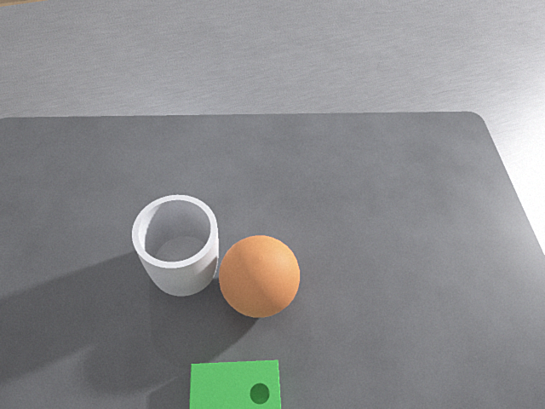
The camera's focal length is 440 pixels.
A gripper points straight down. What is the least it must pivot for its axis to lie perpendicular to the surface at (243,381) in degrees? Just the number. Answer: 0
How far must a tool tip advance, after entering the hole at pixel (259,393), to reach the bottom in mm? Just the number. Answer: 10
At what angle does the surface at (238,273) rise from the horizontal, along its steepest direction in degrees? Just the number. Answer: 37
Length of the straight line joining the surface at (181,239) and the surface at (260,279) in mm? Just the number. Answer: 109
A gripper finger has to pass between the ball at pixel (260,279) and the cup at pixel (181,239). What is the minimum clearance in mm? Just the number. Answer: 6
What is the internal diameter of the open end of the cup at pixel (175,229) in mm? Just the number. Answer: 56
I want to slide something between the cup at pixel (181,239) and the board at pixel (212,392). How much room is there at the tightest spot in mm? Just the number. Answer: 61
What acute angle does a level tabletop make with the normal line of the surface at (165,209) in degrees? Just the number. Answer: 0
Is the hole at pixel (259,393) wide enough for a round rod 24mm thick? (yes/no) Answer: No.
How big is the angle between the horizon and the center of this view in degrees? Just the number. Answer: 57
